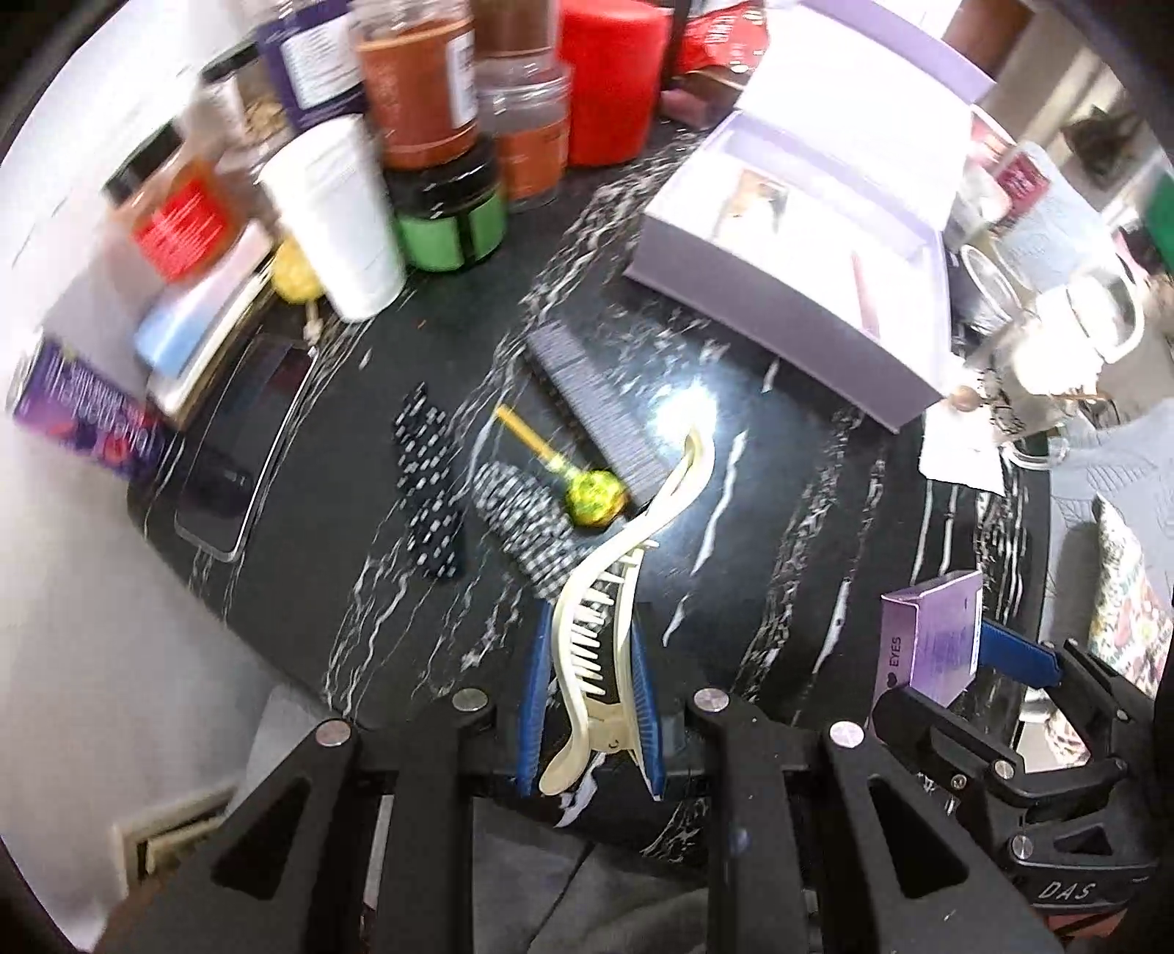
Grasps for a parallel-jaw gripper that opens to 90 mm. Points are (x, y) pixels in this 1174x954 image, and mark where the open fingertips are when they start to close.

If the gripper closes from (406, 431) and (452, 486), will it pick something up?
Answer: No

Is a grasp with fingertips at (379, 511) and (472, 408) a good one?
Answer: Yes

